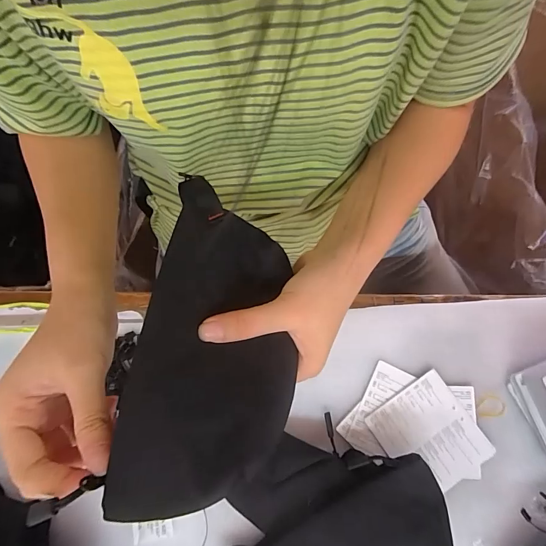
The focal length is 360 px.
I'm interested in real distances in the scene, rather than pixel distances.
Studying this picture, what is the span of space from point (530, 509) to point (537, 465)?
41 millimetres

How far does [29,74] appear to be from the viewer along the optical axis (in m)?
0.256

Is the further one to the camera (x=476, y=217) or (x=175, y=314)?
(x=476, y=217)

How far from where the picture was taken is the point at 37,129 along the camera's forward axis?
0.300 m

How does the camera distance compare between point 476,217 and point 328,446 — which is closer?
point 328,446

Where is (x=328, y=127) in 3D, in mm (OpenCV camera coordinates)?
(43, -112, 273)

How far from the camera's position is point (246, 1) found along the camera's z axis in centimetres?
19.3

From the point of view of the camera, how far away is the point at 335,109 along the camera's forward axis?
0.256 m

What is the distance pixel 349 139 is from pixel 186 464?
0.826 feet

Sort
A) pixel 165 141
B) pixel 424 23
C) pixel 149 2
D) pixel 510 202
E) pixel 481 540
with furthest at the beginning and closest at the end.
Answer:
1. pixel 510 202
2. pixel 481 540
3. pixel 165 141
4. pixel 424 23
5. pixel 149 2

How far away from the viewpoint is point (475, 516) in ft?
1.183

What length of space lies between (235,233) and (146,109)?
0.102 m

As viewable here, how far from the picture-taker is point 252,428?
203 millimetres

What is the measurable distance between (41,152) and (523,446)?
0.541 metres

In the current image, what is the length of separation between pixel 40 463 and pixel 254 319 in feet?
0.452

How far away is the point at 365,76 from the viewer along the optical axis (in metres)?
0.234

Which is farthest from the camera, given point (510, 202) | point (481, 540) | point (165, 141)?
point (510, 202)

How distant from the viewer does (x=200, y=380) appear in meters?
0.207

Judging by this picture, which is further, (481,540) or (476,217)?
(476,217)

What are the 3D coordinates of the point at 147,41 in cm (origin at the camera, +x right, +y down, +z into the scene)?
(-7.2, -13.4, 20.7)

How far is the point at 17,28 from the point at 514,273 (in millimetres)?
709

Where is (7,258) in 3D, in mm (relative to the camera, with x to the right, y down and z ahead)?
(-608, -34, 841)

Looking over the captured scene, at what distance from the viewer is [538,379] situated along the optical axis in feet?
1.158
